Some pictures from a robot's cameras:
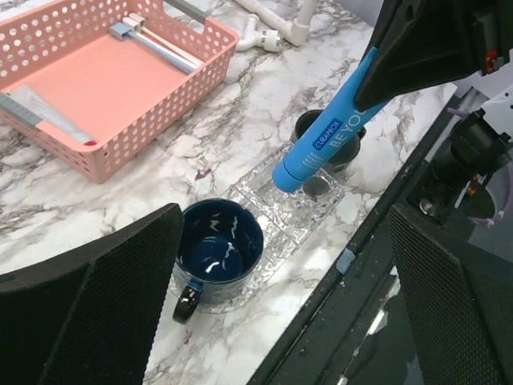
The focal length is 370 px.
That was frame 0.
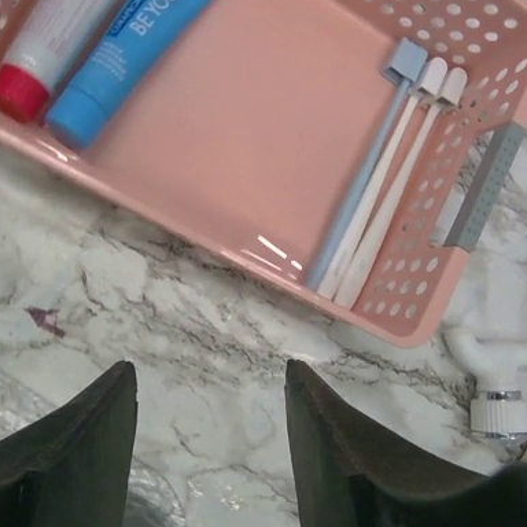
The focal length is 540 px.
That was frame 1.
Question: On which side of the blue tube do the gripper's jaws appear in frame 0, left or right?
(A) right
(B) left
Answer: B

